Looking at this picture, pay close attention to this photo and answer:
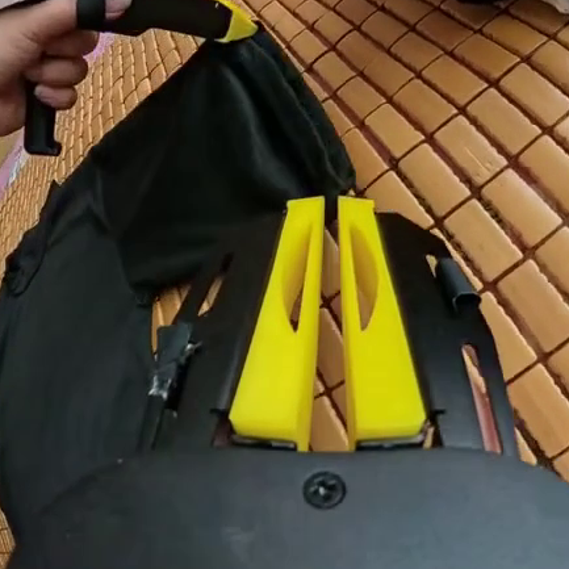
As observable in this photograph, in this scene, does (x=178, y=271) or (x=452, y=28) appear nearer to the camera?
(x=452, y=28)

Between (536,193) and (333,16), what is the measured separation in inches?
10.33

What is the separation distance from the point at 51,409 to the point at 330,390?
1.393ft

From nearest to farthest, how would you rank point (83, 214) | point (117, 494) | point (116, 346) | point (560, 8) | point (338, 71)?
point (117, 494)
point (560, 8)
point (338, 71)
point (116, 346)
point (83, 214)

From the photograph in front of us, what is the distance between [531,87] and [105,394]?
479mm

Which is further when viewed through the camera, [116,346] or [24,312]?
[24,312]

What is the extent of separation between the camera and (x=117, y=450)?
357 millimetres

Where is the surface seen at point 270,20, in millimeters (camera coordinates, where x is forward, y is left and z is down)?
(349, 24, -295)

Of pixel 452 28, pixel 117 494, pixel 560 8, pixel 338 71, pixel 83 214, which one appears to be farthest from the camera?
pixel 83 214

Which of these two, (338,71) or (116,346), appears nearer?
(338,71)

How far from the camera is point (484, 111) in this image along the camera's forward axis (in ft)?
0.665

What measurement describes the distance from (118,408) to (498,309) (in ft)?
1.174

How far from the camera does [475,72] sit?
0.682 ft

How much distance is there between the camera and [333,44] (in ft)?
0.947

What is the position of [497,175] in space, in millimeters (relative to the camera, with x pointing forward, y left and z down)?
(196, -132, -63)

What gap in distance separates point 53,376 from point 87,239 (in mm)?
196

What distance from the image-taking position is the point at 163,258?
13.48 inches

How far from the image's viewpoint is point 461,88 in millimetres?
213

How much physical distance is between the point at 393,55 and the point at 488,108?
98 mm

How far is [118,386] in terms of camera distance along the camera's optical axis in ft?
1.207

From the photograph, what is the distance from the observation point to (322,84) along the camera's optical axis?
0.288 metres

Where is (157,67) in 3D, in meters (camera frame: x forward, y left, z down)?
(0.474, 0.201, -0.312)

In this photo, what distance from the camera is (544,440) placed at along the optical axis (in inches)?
6.48
